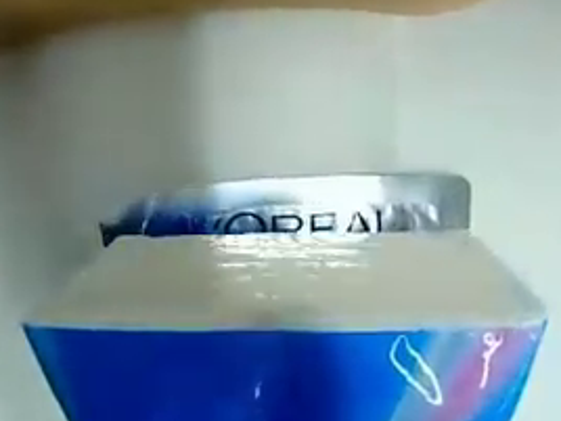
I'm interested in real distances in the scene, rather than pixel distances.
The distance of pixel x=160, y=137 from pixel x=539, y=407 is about 190 mm.
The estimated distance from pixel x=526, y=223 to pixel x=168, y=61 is 131 mm.
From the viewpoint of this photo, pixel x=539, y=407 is 160 mm away.
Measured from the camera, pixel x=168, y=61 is 121 mm away.
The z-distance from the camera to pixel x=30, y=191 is 121 mm.
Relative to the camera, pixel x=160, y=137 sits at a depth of 124 mm.
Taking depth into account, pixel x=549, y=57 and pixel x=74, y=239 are 174 mm apart.
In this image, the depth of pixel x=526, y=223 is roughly 143 mm.
